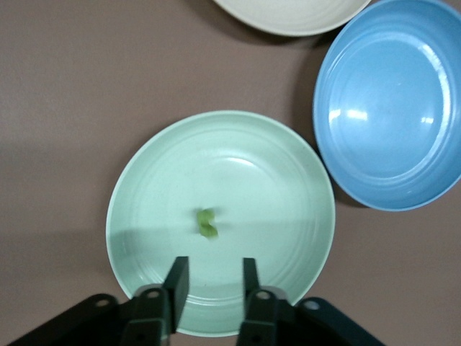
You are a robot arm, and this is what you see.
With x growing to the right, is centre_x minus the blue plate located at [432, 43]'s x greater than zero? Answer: no
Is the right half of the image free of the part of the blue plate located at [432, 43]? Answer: no
